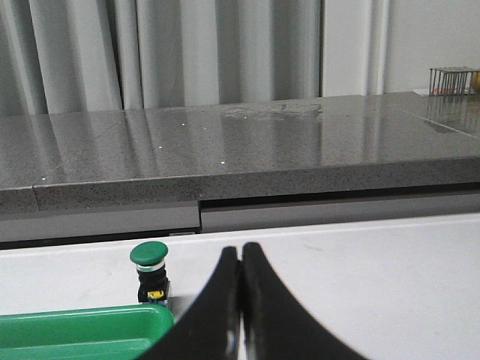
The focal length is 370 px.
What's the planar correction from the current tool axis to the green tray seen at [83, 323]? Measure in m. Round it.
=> left by 0.16, down by 0.20
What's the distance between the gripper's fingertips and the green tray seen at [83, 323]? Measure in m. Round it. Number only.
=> 0.32
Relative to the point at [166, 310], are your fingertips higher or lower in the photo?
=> higher
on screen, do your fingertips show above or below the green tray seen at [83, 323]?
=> above
